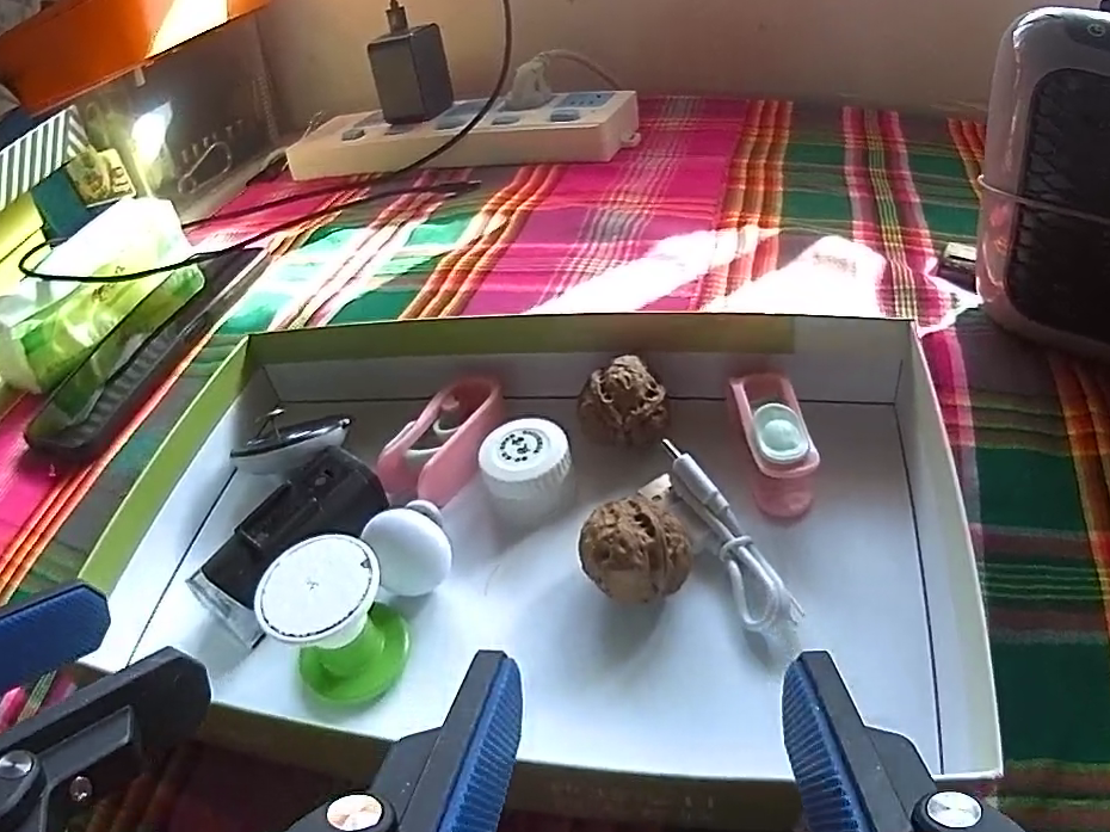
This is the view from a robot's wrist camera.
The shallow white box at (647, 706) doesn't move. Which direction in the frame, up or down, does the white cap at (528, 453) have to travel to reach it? down
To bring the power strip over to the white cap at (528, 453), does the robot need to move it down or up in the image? down
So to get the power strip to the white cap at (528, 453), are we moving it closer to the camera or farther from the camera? closer
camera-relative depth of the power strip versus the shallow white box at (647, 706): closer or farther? farther
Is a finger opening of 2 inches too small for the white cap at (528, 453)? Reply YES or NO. NO
